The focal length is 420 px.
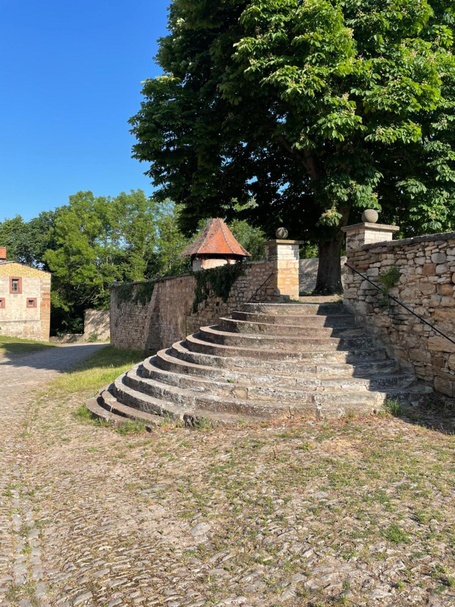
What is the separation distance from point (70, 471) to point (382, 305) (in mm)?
6141

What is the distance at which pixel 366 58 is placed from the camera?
396 inches

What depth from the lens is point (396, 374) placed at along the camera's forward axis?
7402 millimetres

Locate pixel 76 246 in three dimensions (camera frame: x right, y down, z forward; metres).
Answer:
(-13.74, -5.19, 37.91)

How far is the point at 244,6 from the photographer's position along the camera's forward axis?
34.6ft

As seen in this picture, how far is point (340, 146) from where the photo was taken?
10.5 metres

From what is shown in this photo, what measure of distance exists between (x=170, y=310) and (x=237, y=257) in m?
8.78

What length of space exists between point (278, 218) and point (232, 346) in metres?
6.22

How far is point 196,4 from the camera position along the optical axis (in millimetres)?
10203

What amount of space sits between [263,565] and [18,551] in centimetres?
222

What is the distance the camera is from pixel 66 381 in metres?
12.2

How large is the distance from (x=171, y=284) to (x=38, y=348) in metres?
12.1

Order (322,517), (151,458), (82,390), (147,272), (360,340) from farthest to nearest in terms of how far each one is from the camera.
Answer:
(147,272) > (82,390) > (360,340) > (151,458) > (322,517)

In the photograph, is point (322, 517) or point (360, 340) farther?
point (360, 340)

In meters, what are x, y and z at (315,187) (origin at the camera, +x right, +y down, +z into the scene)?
(2.27, -3.01, 10.76)

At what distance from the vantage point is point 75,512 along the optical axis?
14.3 feet

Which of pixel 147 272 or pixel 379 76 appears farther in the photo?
pixel 147 272

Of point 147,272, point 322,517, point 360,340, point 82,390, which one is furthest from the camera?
point 147,272

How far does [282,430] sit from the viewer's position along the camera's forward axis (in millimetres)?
6023

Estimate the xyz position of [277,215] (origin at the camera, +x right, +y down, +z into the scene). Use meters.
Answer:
(1.65, -2.91, 13.71)

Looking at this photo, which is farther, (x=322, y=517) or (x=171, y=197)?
(x=171, y=197)

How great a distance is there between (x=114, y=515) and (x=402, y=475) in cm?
307

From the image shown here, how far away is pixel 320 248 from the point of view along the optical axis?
13.1 metres
